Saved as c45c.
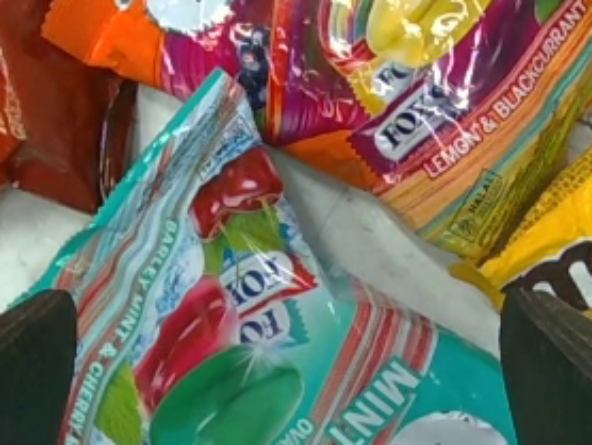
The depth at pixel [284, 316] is 22.9 cm.
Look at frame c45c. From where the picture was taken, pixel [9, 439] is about 11.7 cm away.
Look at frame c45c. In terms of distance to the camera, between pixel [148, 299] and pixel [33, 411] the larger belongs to pixel [148, 299].
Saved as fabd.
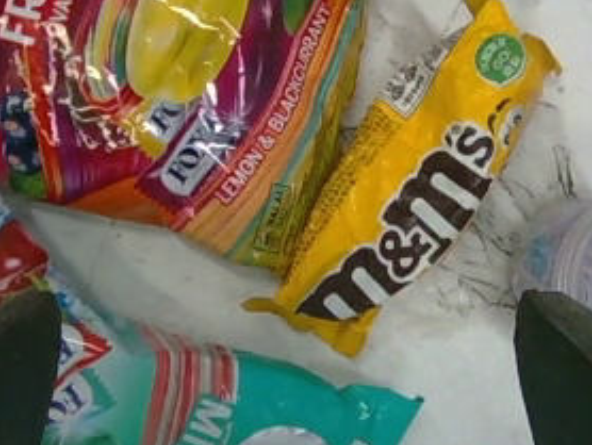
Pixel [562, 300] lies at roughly 13.1 cm from the camera.
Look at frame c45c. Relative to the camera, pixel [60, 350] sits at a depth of 14.1 cm.
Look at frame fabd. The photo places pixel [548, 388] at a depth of 12.9 cm.
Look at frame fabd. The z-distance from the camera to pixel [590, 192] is 29.2 cm.
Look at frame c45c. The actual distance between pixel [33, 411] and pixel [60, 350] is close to 1.5 cm.
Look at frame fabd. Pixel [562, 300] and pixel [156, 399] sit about 13.1 cm from each other.
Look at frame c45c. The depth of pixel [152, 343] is 25.0 cm.
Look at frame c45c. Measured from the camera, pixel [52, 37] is 27.1 cm away.
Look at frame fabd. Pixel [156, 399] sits 22.9 cm from the camera.
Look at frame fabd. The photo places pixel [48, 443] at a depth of 22.7 cm.
